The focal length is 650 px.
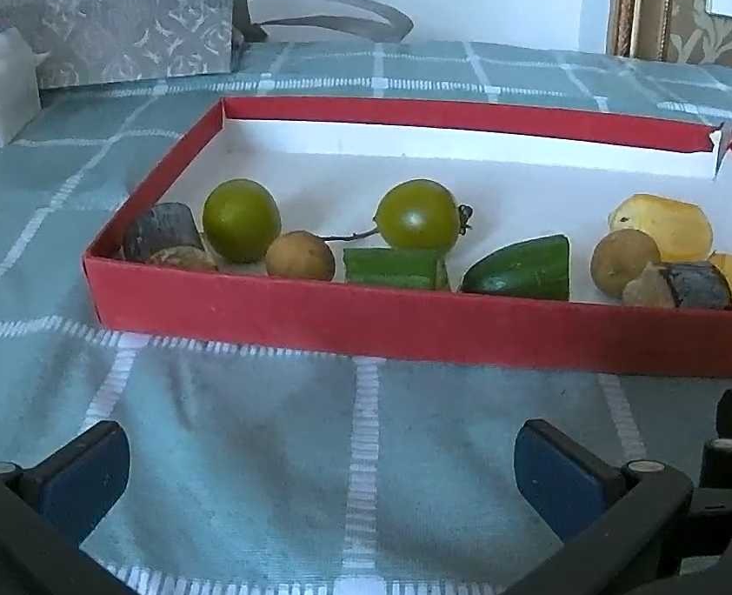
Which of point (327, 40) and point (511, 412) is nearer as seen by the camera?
point (511, 412)

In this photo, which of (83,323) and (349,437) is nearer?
(349,437)

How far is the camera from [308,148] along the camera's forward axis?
0.385 m

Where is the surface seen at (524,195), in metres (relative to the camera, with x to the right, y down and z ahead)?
(0.086, -0.055, 0.344)

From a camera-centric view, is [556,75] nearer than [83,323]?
No

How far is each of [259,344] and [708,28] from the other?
0.746 metres

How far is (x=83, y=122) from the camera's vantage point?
451 millimetres

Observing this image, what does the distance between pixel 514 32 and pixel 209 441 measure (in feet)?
2.469

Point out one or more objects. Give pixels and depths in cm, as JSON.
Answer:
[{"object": "shallow red tray", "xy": [468, 324], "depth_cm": 22.1}, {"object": "grey patterned bag", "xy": [103, 12], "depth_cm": 48.2}]

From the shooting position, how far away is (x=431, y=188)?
10.80 inches

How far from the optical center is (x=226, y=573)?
16.1cm

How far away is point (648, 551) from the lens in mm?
77

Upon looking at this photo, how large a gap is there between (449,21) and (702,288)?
66.9cm

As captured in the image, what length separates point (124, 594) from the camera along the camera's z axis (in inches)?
2.52

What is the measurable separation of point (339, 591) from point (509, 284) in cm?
12.7

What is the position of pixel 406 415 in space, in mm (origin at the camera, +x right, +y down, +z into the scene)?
(14, 39, 215)

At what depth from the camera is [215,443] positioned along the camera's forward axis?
20.1cm

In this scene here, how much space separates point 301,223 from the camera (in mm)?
312
